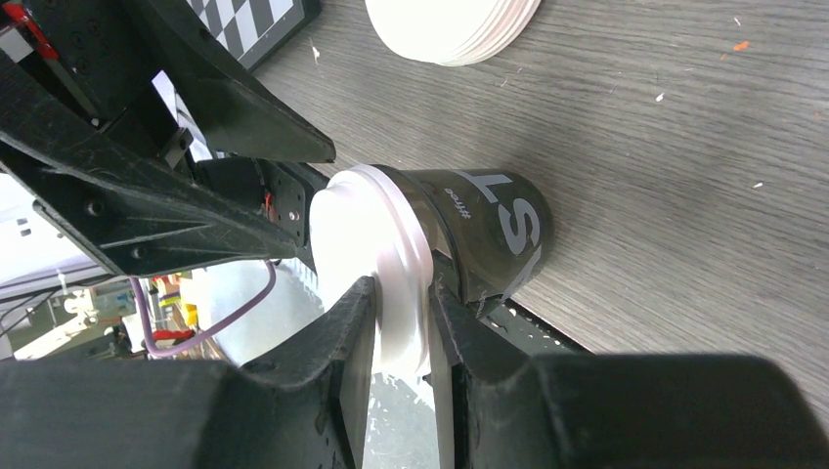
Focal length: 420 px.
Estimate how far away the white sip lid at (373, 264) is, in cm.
15.4
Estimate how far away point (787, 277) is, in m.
0.15
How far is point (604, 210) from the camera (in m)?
0.20
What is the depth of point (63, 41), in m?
0.16
